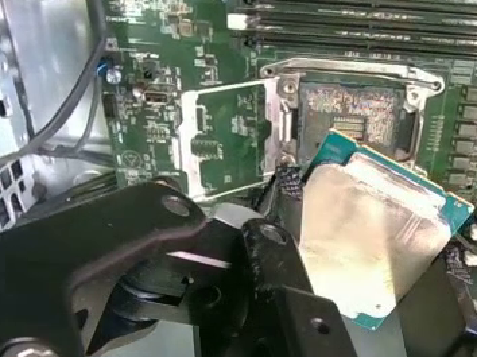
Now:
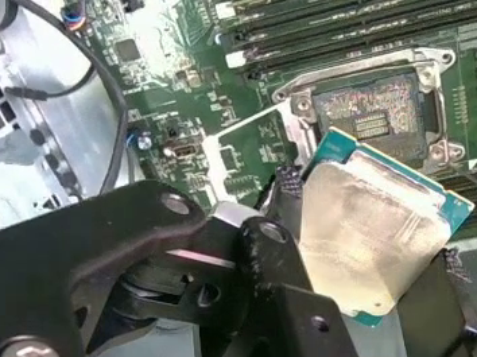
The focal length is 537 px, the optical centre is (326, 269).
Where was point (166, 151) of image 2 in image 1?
[135, 92]
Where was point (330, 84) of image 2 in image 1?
[321, 75]
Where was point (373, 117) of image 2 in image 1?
[353, 120]
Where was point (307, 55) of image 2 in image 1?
[307, 41]
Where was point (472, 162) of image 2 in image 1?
hidden
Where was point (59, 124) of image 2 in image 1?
[21, 27]
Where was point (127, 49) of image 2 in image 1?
out of view
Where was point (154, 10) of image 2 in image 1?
out of view
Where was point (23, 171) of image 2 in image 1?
out of view
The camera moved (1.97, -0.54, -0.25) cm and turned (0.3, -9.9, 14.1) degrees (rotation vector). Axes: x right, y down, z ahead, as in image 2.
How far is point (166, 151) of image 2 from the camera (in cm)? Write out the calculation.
Same point in image 1: (135, 92)
Lens distortion: small
Corrected for the turn = (135, 92) rotated by (-0.3, 9.9, -14.1) degrees = (199, 142)
Disparity in x = 199 - 166 = 33 px
Pixels from centre = 199 - 326 = -127 px
Depth = (focal length × move right - pixels from centre × move ahead) / disparity = (537 × 1.97 - (-127) × (-0.25)) / 33 = (1057.89 - 31.75) / 33 = 1026.14 / 33 = 31.1 cm
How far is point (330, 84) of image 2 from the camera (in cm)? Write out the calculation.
Same point in image 1: (321, 75)
Lens distortion: small
Corrected for the turn = (321, 75) rotated by (-0.3, 9.9, -14.1) degrees = (366, 73)
Disparity in x = 366 - 330 = 36 px
Pixels from centre = 366 - 326 = 40 px
Depth = (focal length × move right - pixels from centre × move ahead) / disparity = (537 × 1.97 - 40 × (-0.25)) / 36 = (1057.89 - (-10)) / 36 = 1067.89 / 36 = 29.7 cm
